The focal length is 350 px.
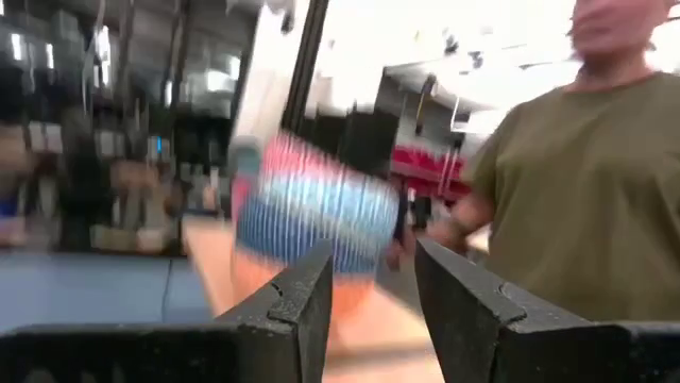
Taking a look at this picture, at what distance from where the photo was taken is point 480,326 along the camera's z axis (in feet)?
0.216

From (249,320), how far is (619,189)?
587 millimetres

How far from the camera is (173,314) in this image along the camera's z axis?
549mm

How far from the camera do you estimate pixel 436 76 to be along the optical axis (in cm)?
324.4

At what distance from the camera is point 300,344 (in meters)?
0.061

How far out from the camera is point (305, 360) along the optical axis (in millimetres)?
65

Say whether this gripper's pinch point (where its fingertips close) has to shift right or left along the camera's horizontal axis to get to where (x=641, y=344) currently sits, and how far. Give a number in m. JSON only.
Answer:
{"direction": "right", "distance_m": 0.021}

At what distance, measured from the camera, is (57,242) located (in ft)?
2.057

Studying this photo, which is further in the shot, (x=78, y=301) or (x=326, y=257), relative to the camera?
(x=78, y=301)

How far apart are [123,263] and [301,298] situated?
30.24 inches

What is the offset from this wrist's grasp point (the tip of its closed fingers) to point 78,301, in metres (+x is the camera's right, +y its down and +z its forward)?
(-0.410, 0.141, 0.404)

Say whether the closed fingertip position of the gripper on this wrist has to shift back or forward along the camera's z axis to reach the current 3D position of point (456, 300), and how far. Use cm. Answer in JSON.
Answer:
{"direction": "back", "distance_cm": 3.4}

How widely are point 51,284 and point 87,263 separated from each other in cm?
11.3

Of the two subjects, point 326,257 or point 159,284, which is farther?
point 159,284

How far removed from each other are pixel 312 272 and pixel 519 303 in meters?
0.043

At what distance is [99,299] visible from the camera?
53.3 cm

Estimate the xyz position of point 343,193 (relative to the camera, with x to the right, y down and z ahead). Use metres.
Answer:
(0.001, -0.002, 0.255)

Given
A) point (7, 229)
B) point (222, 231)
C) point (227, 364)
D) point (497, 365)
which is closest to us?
point (227, 364)

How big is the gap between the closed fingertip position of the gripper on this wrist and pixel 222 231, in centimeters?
44.1

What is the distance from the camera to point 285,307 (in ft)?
0.206

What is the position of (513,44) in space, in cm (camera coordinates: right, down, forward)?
(154.9, -137.0, 309.3)

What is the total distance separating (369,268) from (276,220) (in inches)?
3.14

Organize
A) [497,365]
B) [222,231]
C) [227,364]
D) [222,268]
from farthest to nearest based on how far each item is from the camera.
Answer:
[222,231] → [222,268] → [497,365] → [227,364]

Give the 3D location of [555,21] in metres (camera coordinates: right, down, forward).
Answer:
(1.875, -1.531, 3.005)

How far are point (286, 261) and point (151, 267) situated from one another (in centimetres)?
59.1

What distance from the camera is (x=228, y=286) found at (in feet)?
1.084

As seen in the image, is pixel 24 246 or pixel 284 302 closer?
pixel 284 302
